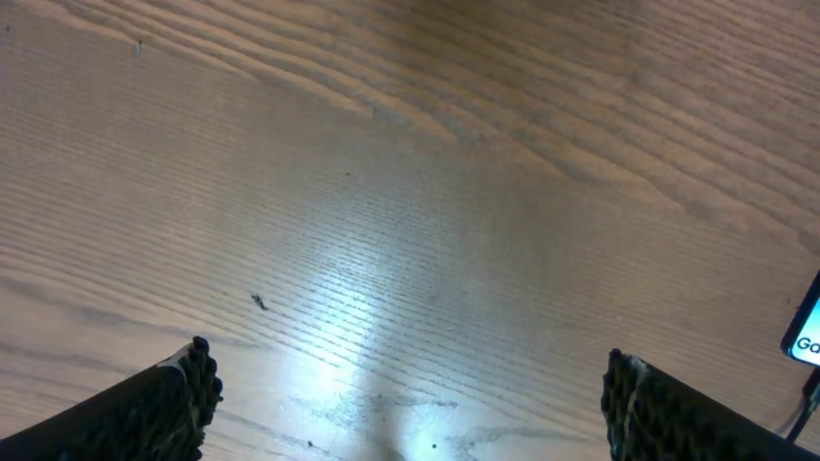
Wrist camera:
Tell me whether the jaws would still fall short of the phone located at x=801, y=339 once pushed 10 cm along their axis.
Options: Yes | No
Yes
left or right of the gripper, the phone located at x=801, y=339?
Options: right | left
right
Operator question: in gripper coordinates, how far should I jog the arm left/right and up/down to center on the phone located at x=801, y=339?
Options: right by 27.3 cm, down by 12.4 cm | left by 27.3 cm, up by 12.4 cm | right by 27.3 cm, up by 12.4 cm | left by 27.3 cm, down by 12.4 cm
right by 27.3 cm, down by 12.4 cm
